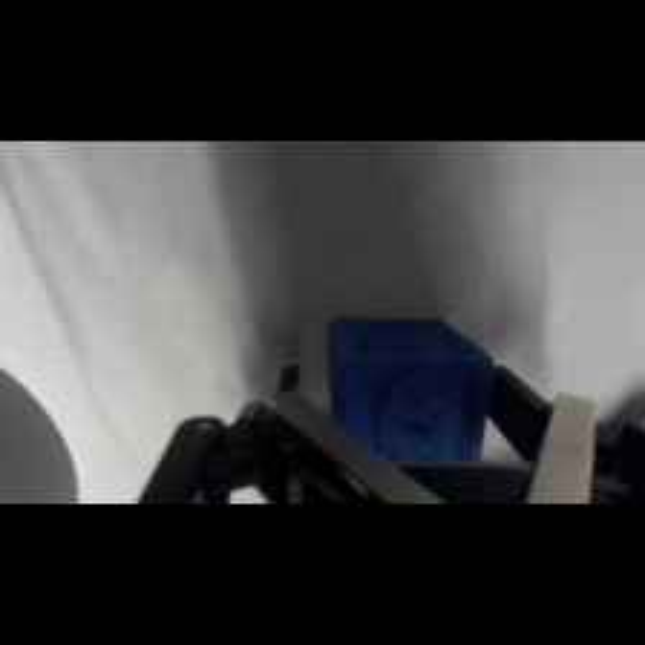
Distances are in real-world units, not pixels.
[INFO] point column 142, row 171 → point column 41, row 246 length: 2.4 inches.
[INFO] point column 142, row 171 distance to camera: 6.0 inches.
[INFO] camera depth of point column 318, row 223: 6.3 inches.
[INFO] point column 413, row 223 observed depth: 6.2 inches.
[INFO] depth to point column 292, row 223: 6.3 inches.
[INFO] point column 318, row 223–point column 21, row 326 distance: 6.1 inches.
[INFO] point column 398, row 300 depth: 6.6 inches.
